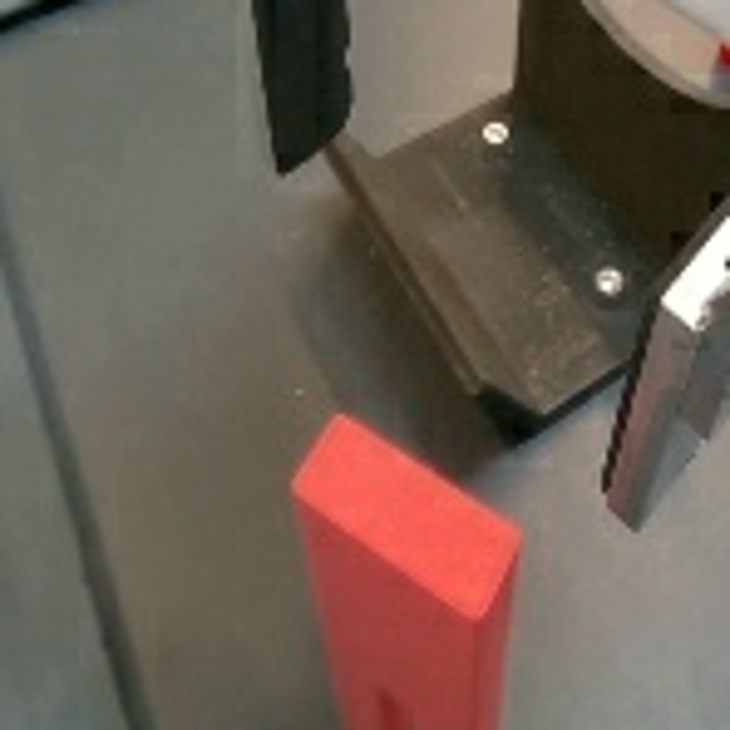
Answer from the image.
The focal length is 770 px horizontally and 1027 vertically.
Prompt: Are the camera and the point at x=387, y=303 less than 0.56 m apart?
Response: yes

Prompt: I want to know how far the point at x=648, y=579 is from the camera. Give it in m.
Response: 0.233

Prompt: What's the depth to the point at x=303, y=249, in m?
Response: 0.316

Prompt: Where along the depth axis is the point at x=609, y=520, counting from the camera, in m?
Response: 0.244

